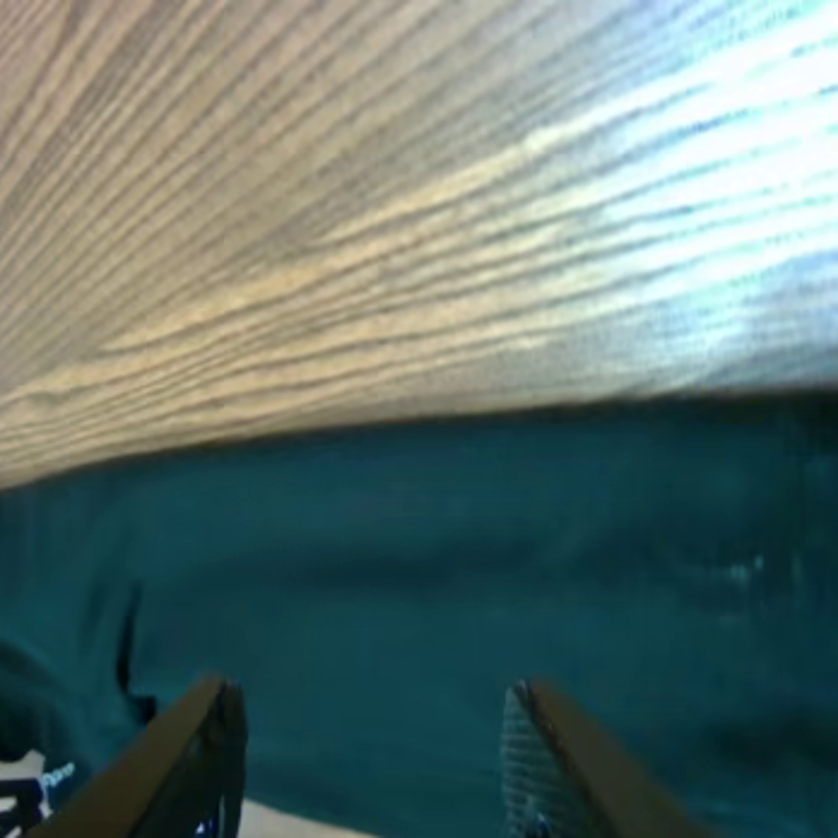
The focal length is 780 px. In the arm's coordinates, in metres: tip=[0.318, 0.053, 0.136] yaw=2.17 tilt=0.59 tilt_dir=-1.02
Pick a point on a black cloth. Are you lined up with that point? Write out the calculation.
Black cloth: at (745, 564)
Going straight down, the gripper lands at: (681, 387)
Error right in the picture ≈ 0.026 m
Error up in the picture ≈ -0.037 m
Picture right, in the arm's axes = (cos(yaw), sin(yaw)) = (cos(2.17), sin(2.17)) = (-0.564, 0.826)
Picture up, in the arm's axes = (-sin(yaw), cos(yaw)) = (-0.826, -0.564)
Move = error right * picture right + error up * picture up = 0.026 * (-0.564, 0.826) + (-0.037) * (-0.826, -0.564) = (0.016, 0.042) m
Goal = tip + move = (0.318, 0.053) + (0.016, 0.042) = (0.334, 0.095) m
Length of the move = sqrt(0.016^2 + 0.042^2) = 0.045 m
Lined up (within 0.02 m)? 0.045 >= 0.02, so no
